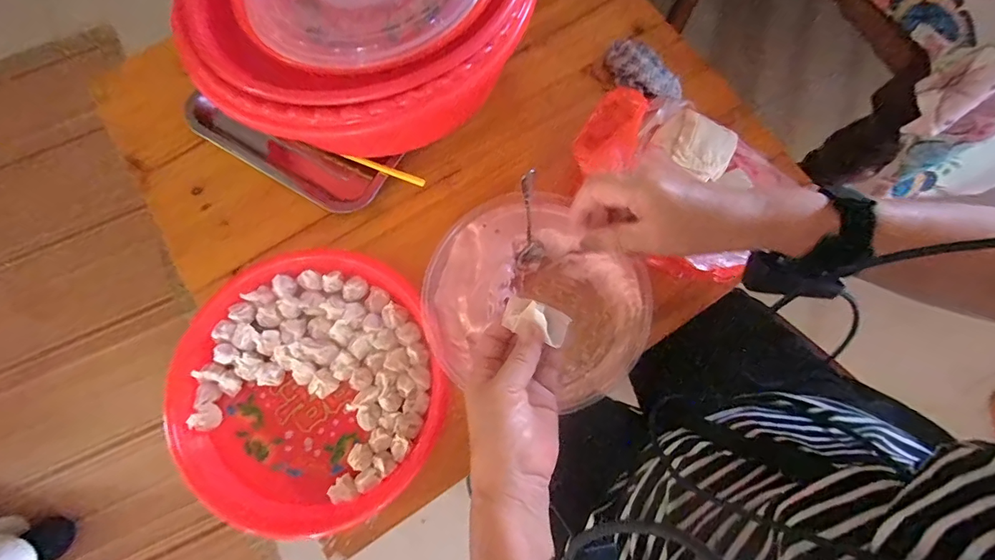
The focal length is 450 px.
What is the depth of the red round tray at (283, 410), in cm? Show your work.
Edges: (305, 249), (305, 539)
Actual size ≈ 31.1 cm
Size in the image = 539 - 249 = 290 px
Distance from the camera = focal length × actual size / size in the image = 450 × 31.1 / 290 = 48.3 cm
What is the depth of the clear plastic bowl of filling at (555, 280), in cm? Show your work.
Edges: (422, 302), (651, 302)
Actual size ≈ 24.8 cm
Size in the image = 651 - 422 = 229 px
Distance from the camera = focal length × actual size / size in the image = 450 × 24.8 / 229 = 48.7 cm
